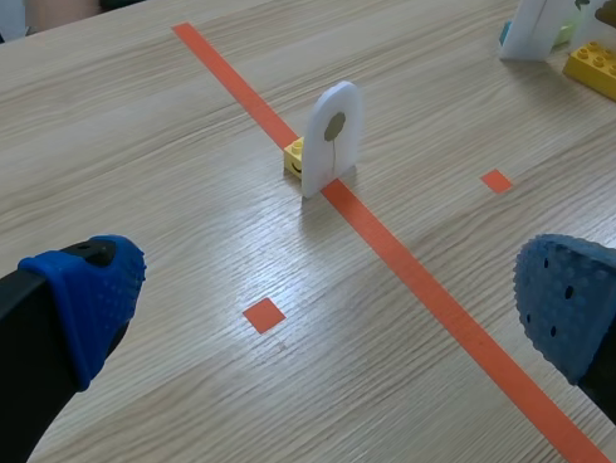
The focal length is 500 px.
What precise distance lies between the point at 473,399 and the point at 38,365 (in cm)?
26.2

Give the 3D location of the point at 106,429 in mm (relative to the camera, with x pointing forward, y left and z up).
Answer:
(266, 112, -110)

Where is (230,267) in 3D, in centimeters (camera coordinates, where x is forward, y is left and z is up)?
(33.1, 5.2, -2.4)

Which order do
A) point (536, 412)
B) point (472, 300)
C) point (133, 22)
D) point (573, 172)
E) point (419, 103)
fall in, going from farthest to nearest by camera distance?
point (133, 22) → point (419, 103) → point (573, 172) → point (472, 300) → point (536, 412)

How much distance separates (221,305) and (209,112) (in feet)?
0.60

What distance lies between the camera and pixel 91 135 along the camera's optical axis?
396 mm

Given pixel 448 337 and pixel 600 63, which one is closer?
pixel 448 337

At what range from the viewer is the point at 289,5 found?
51.9cm

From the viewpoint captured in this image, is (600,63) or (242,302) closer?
(242,302)

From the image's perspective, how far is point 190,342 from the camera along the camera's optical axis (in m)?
0.30

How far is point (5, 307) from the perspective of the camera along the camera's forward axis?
75 mm

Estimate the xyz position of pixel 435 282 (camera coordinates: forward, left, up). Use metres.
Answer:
(0.333, -0.085, -0.034)

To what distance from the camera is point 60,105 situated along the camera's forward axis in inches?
16.36

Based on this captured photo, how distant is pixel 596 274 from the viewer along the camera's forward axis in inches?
3.47

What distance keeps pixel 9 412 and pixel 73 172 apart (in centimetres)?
33.3

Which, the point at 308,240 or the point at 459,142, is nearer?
the point at 308,240

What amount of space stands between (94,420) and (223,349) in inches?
3.18

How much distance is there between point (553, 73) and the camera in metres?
0.48

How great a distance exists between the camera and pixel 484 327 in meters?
0.32

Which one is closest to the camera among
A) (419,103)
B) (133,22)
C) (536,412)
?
(536,412)

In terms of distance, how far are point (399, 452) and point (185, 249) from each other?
18.5cm

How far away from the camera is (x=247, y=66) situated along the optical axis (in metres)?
0.46

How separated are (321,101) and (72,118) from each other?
0.743ft
